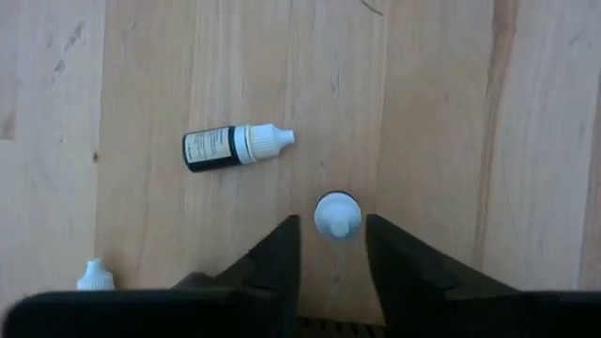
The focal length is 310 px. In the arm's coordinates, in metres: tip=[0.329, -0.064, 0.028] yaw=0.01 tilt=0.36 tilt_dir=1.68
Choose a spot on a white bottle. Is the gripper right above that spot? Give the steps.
White bottle: pixel (336, 215)
Where the gripper would land: (331, 225)
Error right in the image ≈ 0.002 m
Error up in the image ≈ 0.004 m
Image right, in the arm's axes = (cos(yaw), sin(yaw)) = (cos(0.01), sin(0.01)) = (1.000, 0.010)
Image up, in the arm's axes = (-sin(yaw), cos(yaw)) = (-0.010, 1.000)
Move = error right * image right + error up * image up = 0.002 * (1.000, 0.010) + 0.004 * (-0.010, 1.000) = (0.002, 0.004) m
Goal = tip + move = (0.329, -0.064) + (0.002, 0.004) = (0.331, -0.060) m
Length of the move = sqrt(0.002^2 + 0.004^2) = 0.004 m
Lined up (within 0.02 m)? 0.004 < 0.02, so yes
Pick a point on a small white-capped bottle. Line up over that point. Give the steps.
Small white-capped bottle: pixel (230, 145)
Where the gripper would land: (331, 225)
Error right in the image ≈ -0.041 m
Error up in the image ≈ 0.029 m
Image right, in the arm's axes = (cos(yaw), sin(yaw)) = (cos(0.01), sin(0.01)) = (1.000, 0.010)
Image up, in the arm's axes = (-sin(yaw), cos(yaw)) = (-0.010, 1.000)
Move = error right * image right + error up * image up = -0.041 * (1.000, 0.010) + 0.029 * (-0.010, 1.000) = (-0.041, 0.029) m
Goal = tip + move = (0.329, -0.064) + (-0.041, 0.029) = (0.288, -0.035) m
Length of the move = sqrt((-0.041)^2 + 0.029^2) = 0.050 m
Lined up before moving (within 0.02 m)? 0.050 >= 0.02, so no
